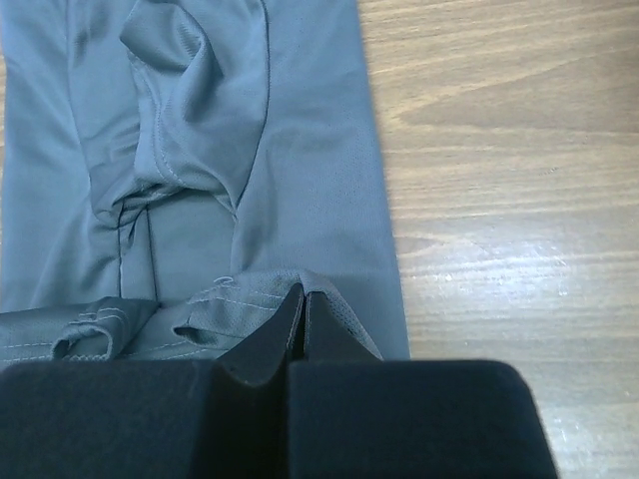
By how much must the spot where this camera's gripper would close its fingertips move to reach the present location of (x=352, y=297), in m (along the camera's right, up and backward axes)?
(0.022, -0.009, -0.054)

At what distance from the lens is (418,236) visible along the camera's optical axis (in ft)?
0.69

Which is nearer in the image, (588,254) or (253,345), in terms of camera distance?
(253,345)

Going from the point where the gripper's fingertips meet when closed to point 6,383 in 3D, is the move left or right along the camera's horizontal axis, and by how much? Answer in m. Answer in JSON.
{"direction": "left", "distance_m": 0.021}

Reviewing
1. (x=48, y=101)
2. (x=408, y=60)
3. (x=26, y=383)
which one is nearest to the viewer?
(x=26, y=383)

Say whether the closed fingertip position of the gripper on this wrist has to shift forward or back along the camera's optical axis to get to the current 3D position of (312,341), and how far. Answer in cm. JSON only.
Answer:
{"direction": "back", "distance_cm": 5.9}

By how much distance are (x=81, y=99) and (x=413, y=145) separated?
0.21m

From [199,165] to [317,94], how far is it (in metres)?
0.08

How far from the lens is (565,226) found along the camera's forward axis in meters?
0.20

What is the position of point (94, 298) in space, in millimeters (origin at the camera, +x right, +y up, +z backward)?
(-135, -34, -230)

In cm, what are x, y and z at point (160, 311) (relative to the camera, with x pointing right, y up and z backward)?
(-8.8, -3.8, -21.1)

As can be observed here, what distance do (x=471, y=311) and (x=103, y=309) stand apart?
18.4 centimetres

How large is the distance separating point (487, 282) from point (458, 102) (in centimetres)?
10.1

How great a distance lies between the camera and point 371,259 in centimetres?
20.6

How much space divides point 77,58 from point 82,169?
0.241 feet

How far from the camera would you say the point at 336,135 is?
0.716 feet

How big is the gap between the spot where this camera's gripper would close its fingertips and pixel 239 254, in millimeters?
78

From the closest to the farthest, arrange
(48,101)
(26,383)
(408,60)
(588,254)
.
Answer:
(26,383), (588,254), (408,60), (48,101)

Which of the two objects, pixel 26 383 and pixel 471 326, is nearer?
pixel 26 383

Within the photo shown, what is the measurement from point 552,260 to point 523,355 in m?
0.05

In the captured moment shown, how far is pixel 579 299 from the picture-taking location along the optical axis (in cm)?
19.4

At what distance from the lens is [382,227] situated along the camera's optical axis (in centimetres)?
20.9

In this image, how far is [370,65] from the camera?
0.751 feet

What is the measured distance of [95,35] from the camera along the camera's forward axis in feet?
0.83

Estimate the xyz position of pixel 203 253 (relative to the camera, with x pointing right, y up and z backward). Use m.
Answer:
(-0.069, -0.007, -0.227)

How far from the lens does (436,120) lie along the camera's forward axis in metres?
0.22

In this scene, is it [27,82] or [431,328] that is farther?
[27,82]
